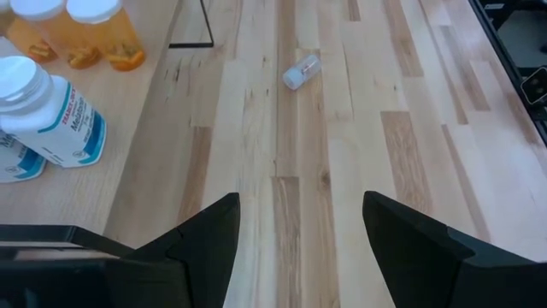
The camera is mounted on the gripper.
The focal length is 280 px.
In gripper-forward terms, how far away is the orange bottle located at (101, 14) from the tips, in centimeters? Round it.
17 centimeters
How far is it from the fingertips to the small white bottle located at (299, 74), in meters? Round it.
0.38 meters
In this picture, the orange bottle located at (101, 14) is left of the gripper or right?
left
